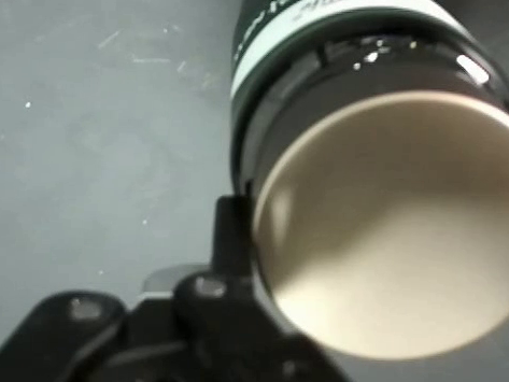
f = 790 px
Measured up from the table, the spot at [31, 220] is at 0.0 cm.
